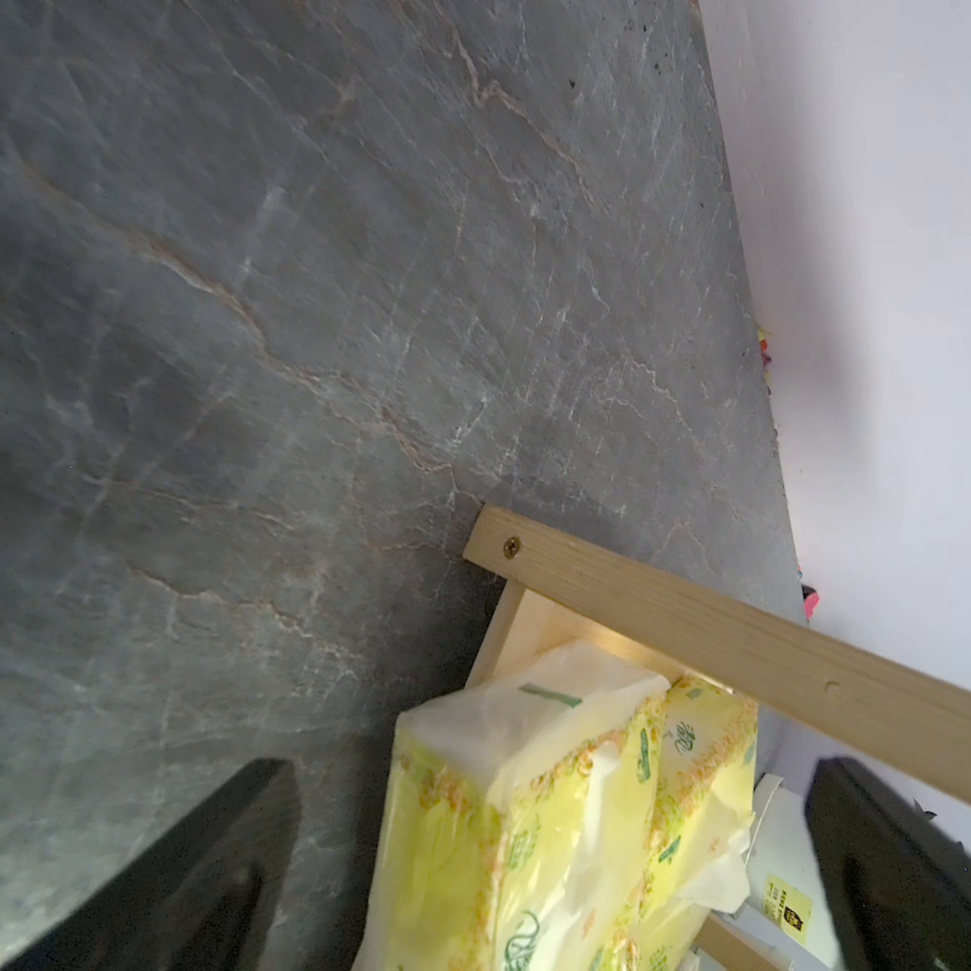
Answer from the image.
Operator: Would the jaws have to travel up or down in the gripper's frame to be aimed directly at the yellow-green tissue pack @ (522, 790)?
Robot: down
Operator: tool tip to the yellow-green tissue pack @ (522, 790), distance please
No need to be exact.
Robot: approx. 4cm
